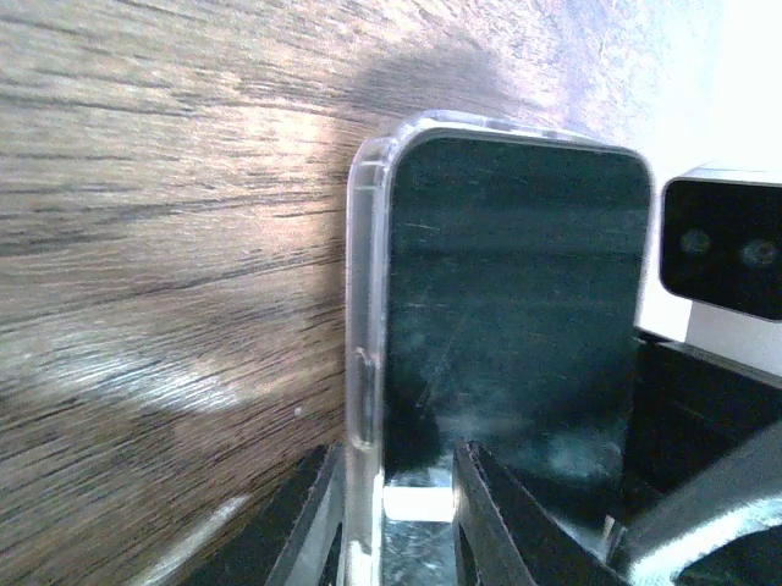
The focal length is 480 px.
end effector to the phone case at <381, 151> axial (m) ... 0.017
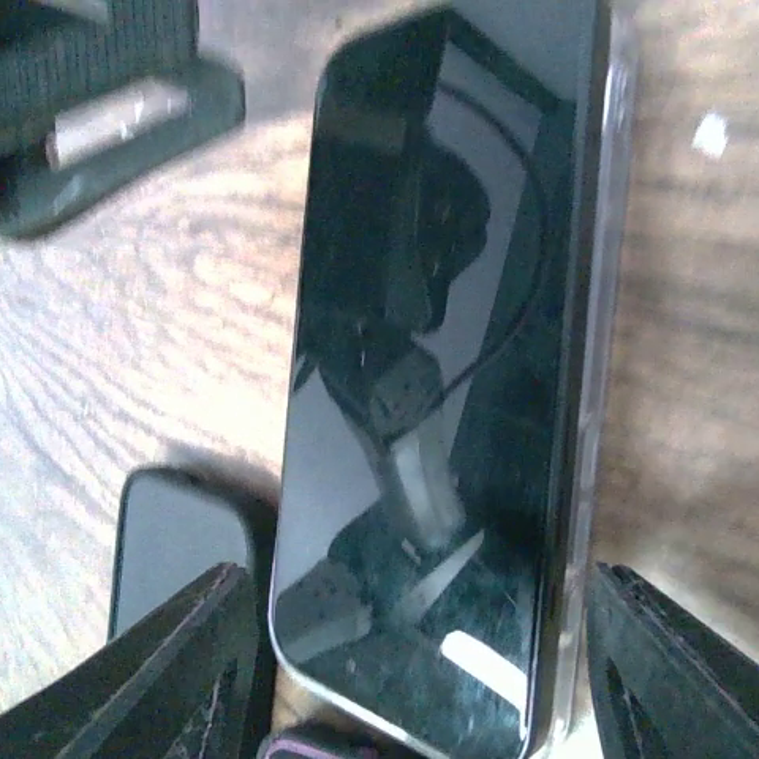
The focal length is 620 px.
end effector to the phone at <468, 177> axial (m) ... 0.049
